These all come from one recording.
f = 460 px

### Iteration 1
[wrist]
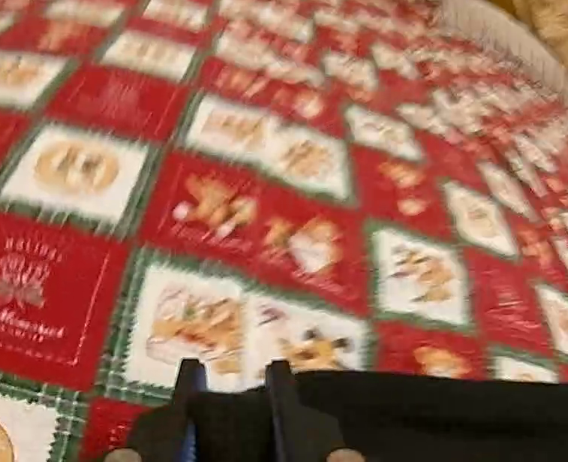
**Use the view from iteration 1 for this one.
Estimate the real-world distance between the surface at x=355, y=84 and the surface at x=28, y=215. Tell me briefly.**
Around 0.447 m.

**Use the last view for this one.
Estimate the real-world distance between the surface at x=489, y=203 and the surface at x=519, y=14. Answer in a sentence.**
The distance is about 1.509 m.


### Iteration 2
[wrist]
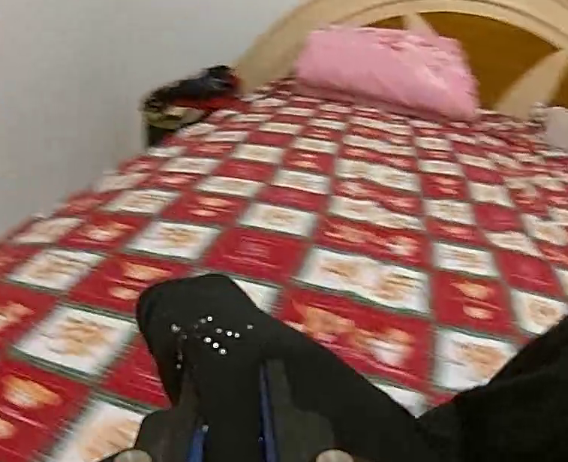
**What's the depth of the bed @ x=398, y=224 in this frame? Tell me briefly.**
Around 0.630 m.

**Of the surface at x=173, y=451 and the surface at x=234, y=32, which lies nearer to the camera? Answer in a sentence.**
The surface at x=173, y=451 is closer.

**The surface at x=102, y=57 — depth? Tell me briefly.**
1.666 m.

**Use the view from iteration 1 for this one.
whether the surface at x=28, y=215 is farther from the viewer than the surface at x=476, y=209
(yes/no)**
No.

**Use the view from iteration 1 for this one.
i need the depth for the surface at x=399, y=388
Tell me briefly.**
Roughly 0.153 m from the viewpoint.

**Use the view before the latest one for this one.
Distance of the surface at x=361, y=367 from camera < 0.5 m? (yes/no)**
Yes.

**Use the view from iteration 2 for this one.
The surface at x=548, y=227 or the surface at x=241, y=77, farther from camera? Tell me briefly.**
the surface at x=241, y=77

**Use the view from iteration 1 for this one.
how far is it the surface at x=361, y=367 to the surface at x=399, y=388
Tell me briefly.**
Best guess: 0.106 m.

